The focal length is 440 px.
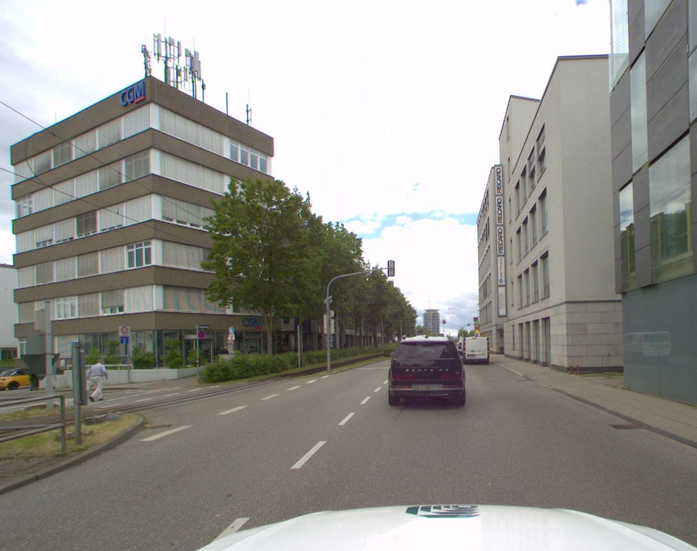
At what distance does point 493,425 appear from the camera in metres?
7.53

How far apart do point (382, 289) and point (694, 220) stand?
59.4 metres

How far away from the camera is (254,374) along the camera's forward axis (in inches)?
1008

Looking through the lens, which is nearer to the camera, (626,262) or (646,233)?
(646,233)

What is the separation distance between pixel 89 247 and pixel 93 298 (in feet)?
13.4

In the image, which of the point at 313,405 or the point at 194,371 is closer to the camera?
the point at 313,405

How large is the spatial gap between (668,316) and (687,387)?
188 centimetres

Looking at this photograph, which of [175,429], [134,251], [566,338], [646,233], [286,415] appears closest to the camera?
[175,429]

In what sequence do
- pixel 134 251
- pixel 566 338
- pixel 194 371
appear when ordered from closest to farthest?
pixel 566 338 → pixel 194 371 → pixel 134 251

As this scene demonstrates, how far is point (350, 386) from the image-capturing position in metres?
16.7

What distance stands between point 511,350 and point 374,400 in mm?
27227

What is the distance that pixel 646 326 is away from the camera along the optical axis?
35.8 ft

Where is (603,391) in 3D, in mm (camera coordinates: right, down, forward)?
(7569, 3344, 11614)

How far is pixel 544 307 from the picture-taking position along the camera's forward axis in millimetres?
23061

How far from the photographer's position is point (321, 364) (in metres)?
37.1

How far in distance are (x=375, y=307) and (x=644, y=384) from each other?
5457cm

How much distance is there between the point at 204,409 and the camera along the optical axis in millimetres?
12507

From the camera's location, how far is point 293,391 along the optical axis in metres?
16.1

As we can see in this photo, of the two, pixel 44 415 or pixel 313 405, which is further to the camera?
pixel 44 415

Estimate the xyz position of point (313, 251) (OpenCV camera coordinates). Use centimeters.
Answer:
(-267, -188, 3934)

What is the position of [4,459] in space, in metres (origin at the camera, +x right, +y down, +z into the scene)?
(-5.05, 2.79, 7.44)

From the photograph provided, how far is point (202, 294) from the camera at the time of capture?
126ft

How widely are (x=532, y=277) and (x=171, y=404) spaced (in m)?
21.4
